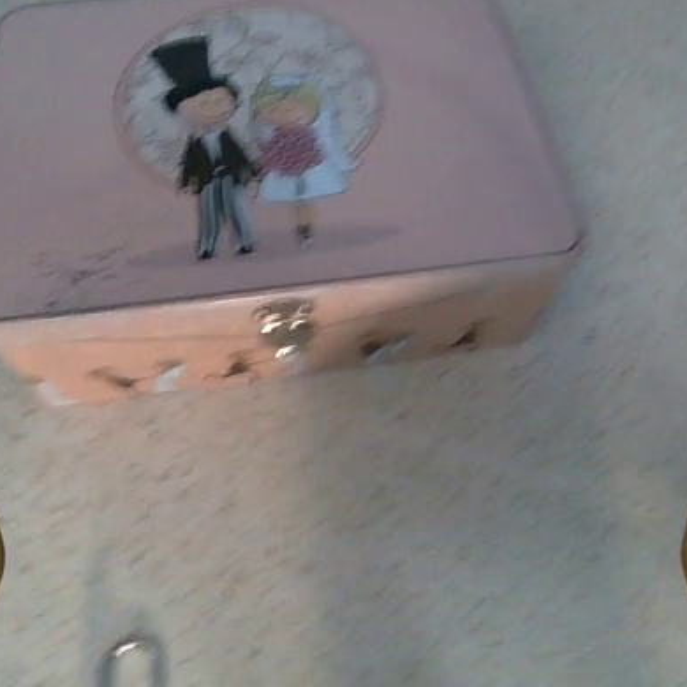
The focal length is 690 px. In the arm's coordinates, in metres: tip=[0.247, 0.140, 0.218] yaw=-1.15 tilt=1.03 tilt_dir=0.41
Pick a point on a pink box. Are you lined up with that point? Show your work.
Pink box: pixel (243, 184)
Where the gripper would land if it went straight down: (332, 645)
Offset right in the image ≈ -0.036 m
Offset up in the image ≈ 0.157 m
Image right, in the arm's axes = (cos(yaw), sin(yaw)) = (cos(-1.15), sin(-1.15)) = (0.408, -0.913)
Image up, in the arm's axes = (-sin(yaw), cos(yaw)) = (0.913, 0.408)
Move = offset right × image right + offset up × image up = -0.036 × (0.408, -0.913) + 0.157 × (0.913, 0.408) = (0.129, 0.097) m
Target = tip + move = (0.247, 0.140) + (0.129, 0.097) = (0.376, 0.237) m
Length of the move = √(0.129² + 0.097²) = 0.161 m
Lined up (within 0.02 m)? 0.161 ≥ 0.02, so no
